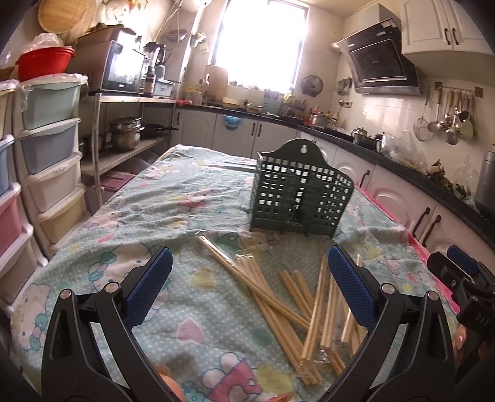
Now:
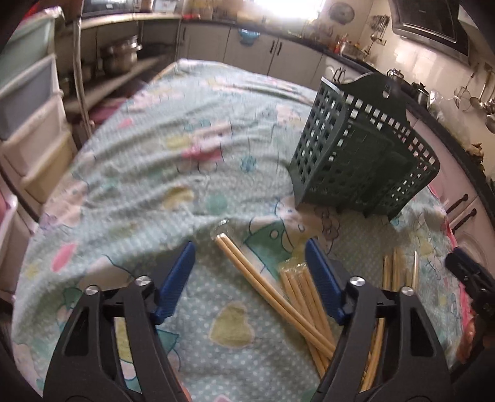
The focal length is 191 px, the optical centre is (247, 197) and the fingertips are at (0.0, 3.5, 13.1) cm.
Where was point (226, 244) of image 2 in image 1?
[204, 239]
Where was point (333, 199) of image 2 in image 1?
[273, 223]
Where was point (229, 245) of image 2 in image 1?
[205, 241]
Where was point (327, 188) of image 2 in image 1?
[266, 216]
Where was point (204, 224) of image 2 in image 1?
[192, 231]
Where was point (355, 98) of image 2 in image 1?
[281, 160]
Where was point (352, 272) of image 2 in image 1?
[288, 262]
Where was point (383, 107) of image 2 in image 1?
[304, 160]
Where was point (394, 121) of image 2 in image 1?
[316, 168]
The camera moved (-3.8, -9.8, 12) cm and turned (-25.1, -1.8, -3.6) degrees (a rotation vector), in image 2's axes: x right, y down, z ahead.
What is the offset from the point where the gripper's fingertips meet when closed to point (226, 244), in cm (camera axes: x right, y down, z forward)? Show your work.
Match in image 1: (204, 239)
Lens distortion: small
Corrected for the turn = (204, 239) rotated by (25.1, 1.8, 3.6) degrees = (210, 151)
Disparity in y = 151 - 244 = -93 px
Pixels from centre = 151 - 197 = -46 px
Depth = (focal length · move down - pixels from centre · move ahead) / disparity = (191 · (-9.8) - (-46) · 12) / (-93) = (-1871.8 - (-552)) / (-93) = -1319.8 / (-93) = 14.2 cm
Right of the camera = (x - centre x) · depth / focal length = (226 - 247) · 14.2 / 191 = -1.6 cm
Down from the camera = (y - centre y) · depth / focal length = (244 - 197) · 14.2 / 191 = 3.5 cm
Offset = (right, down, depth) - fingertips = (-1.6, 3.5, 14.2) - (0.0, 3.5, 13.1) = (-1.6, 0.0, 1.1) cm
Would closing now pinch that exact spot? maybe
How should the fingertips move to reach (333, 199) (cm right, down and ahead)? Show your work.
Match in image 1: (273, 223)
Lens distortion: small
Corrected for the turn = (273, 223) rotated by (25.1, 1.8, 3.6) degrees = (281, 139)
Disparity in y = 139 - 199 = -60 px
Pixels from centre = 139 - 197 = -58 px
Depth = (focal length · move down - pixels from centre · move ahead) / disparity = (191 · (-9.8) - (-58) · 12) / (-60) = (-1871.8 - (-696)) / (-60) = -1175.8 / (-60) = 19.6 cm
Right of the camera ≈ 9.5 cm
Down from the camera ≈ 0.3 cm
Offset = (right, down, depth) - fingertips = (9.5, 0.3, 19.6) - (0.0, 3.5, 13.1) = (9.5, -3.2, 6.5) cm
Would closing now pinch that exact spot? no
